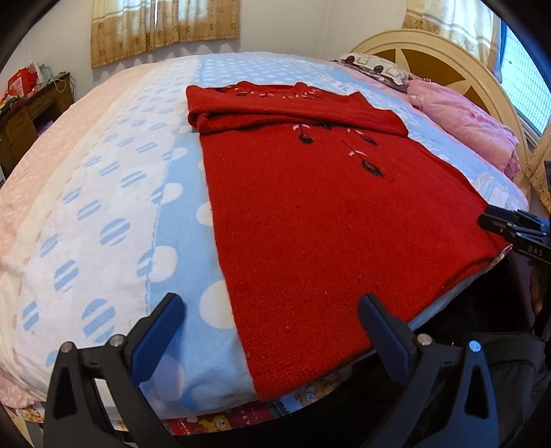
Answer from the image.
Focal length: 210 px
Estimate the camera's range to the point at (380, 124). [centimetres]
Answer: 28.9 centimetres
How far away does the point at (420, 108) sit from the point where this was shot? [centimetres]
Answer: 57.1 centimetres
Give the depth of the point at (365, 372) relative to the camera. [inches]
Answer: 5.6 inches
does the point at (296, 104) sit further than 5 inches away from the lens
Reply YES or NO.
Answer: YES
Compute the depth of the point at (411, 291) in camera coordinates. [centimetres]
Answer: 10.6 centimetres
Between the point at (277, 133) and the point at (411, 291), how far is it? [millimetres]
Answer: 218 millimetres
